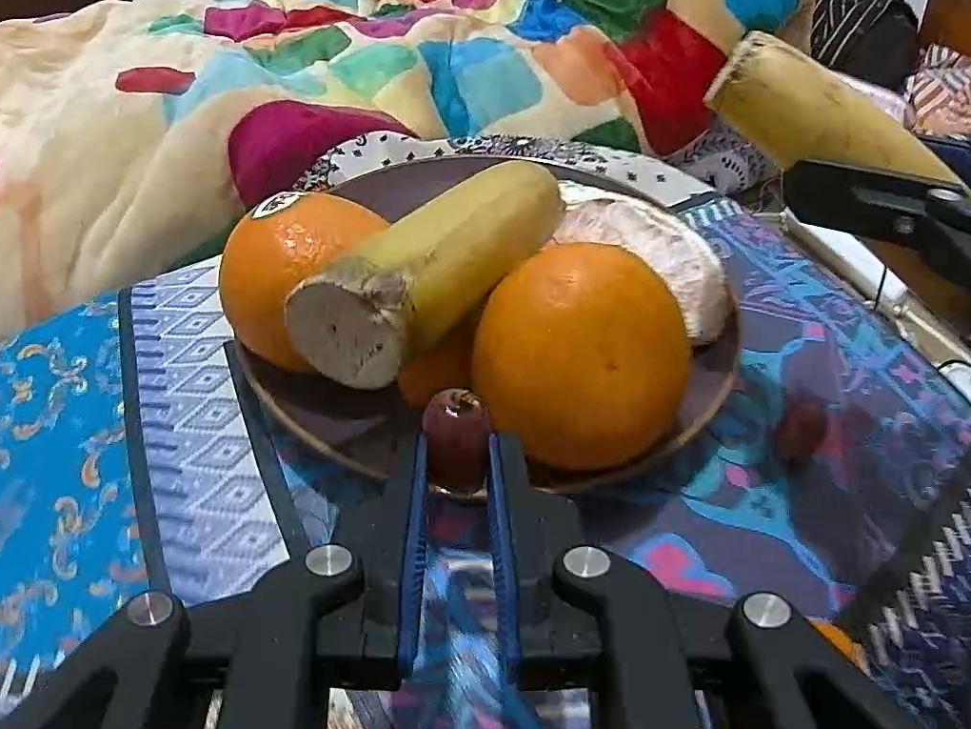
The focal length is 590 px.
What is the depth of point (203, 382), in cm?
20.5
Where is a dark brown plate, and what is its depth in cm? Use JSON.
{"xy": [355, 427], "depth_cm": 17.8}
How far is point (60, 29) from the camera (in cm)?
63.7
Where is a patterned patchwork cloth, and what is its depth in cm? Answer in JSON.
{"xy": [32, 169], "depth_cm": 37.5}
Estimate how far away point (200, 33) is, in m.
0.68
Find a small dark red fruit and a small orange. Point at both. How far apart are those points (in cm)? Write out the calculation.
Small dark red fruit: pixel (456, 423), depth ≈ 12.0 cm
Small orange: pixel (287, 238), depth ≈ 17.1 cm
Difference in the image plane ≈ 6.8 cm
Depth difference = 17.1 − 12.0 = 5.1 cm
Distance = √(difference in the image plane² + depth difference²) = √(6.8² + 5.1²) = 8.5 cm
